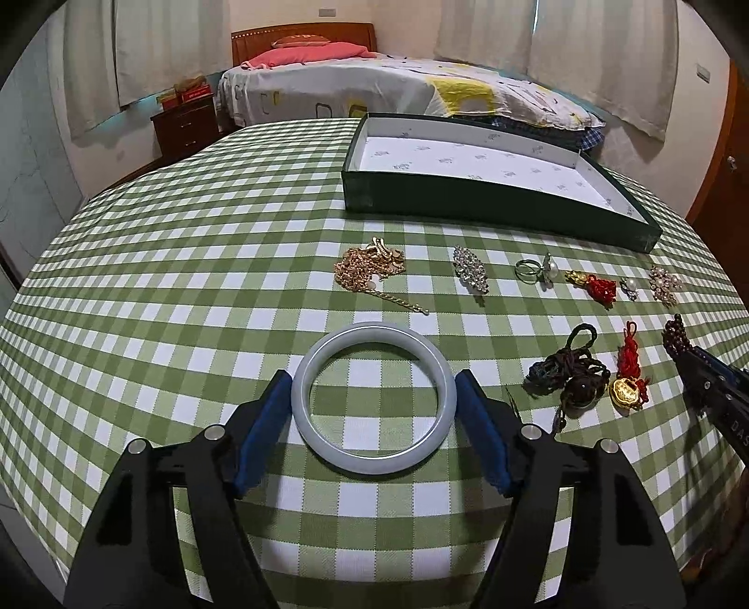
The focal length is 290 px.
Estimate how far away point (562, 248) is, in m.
0.199
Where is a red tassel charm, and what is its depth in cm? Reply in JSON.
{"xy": [597, 287], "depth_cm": 16.0}
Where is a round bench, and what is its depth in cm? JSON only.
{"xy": [187, 280], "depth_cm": 16.7}
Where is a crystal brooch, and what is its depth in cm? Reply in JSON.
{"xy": [470, 269], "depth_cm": 16.7}
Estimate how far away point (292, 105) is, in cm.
85.5
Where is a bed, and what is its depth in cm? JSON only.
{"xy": [374, 89], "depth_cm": 54.7}
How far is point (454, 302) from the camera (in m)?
0.159
